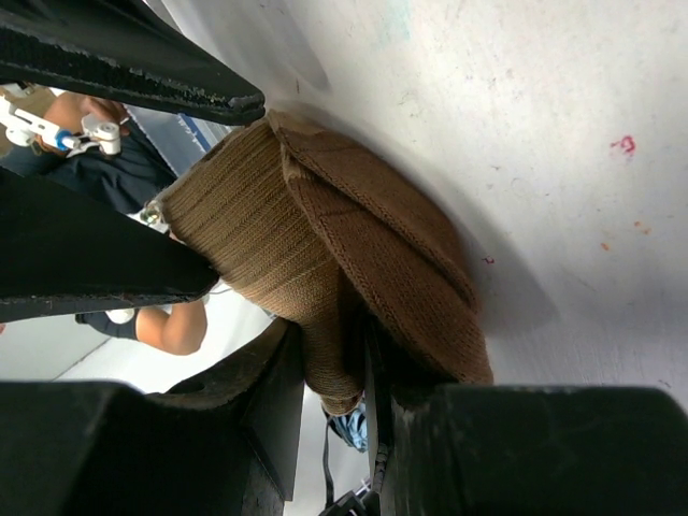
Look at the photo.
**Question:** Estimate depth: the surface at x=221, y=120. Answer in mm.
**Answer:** Depth: 86 mm.

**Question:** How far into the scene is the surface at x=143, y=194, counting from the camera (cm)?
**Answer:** About 109.8 cm.

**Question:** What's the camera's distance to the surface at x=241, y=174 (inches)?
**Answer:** Depth: 4.3 in.

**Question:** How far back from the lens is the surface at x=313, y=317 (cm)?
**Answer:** Depth: 11.7 cm.

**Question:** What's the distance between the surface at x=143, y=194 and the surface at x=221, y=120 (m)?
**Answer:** Best guess: 1.147 m.

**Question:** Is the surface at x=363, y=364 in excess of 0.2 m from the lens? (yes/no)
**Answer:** no

